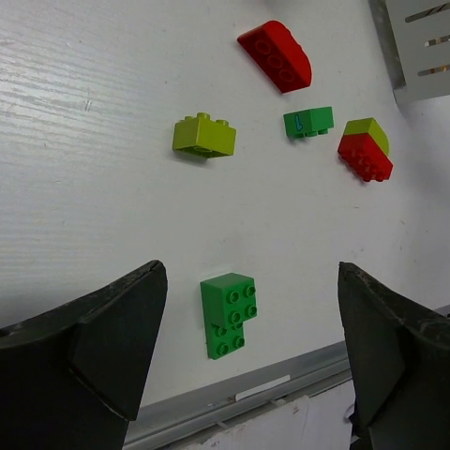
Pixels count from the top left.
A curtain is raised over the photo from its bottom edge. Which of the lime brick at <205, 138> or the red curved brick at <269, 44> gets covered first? The lime brick
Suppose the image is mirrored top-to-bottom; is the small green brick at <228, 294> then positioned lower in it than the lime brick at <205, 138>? No
